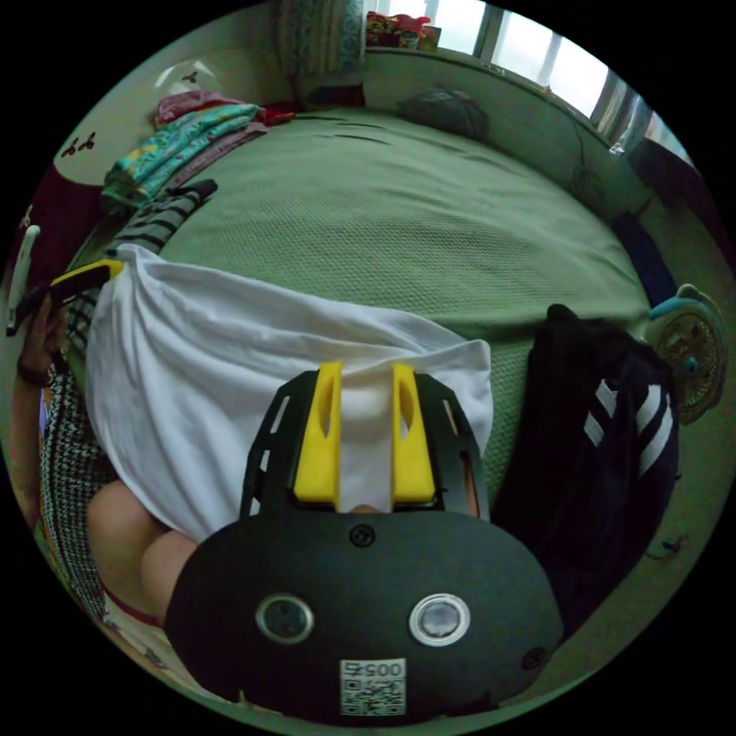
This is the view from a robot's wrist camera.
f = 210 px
range to the spot at column 384, row 184 - 283 mm.
the spot at column 494, row 399 camera distance - 188 mm.
3D distance between the spot at column 494, row 399 and the spot at column 384, row 184 - 370 mm.
the spot at column 431, row 317 distance from the spot at column 251, row 303 - 177 mm.
the spot at column 324, row 335 depth from viewpoint - 180 mm.
the spot at column 264, row 307 distance from lens - 185 mm.
deeper object, the spot at column 458, row 272 vs the spot at column 431, row 317 - The spot at column 458, row 272.
depth at the spot at column 251, row 303 - 188 mm.
